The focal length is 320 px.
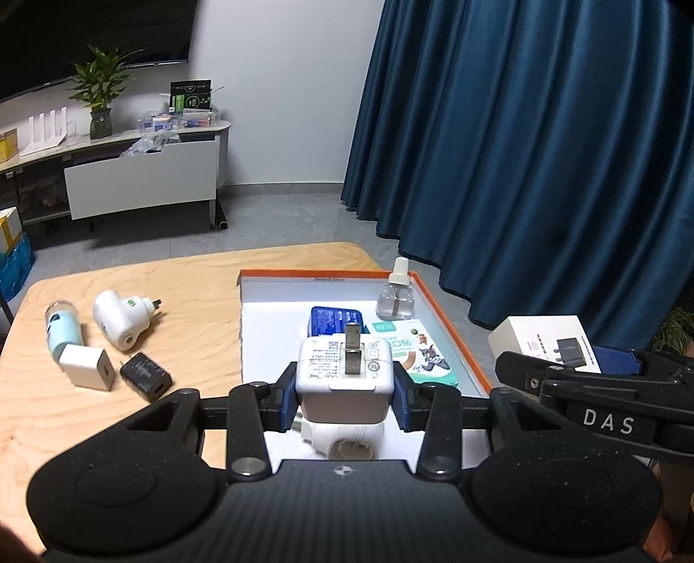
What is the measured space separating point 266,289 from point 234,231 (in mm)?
901

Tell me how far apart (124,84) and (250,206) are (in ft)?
2.547

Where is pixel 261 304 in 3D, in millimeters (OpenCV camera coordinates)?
(-97, 7, 348)

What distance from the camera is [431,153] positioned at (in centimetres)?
99.3

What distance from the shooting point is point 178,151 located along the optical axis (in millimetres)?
803

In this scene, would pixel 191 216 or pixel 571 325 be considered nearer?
pixel 571 325

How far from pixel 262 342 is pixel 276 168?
49.30 inches

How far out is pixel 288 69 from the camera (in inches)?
41.86

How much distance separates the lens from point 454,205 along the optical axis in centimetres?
102.9

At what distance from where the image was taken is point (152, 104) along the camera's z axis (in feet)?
3.012

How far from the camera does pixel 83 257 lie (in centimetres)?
84.2

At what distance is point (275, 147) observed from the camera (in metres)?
1.286

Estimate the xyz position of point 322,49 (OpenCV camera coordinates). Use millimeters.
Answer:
(-111, -1034, 1051)

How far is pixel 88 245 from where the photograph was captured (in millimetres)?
900

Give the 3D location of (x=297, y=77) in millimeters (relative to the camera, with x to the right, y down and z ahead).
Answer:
(-215, -915, 1102)

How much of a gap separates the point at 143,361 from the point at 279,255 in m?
0.251

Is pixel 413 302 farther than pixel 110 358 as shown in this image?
Yes

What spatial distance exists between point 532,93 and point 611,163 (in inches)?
11.25

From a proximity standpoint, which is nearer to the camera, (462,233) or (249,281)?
(249,281)

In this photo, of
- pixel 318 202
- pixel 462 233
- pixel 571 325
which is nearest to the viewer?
pixel 571 325

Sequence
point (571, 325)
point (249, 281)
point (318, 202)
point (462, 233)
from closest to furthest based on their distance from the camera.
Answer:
1. point (571, 325)
2. point (249, 281)
3. point (462, 233)
4. point (318, 202)

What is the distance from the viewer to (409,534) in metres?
0.042

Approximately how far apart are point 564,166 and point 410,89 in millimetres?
703
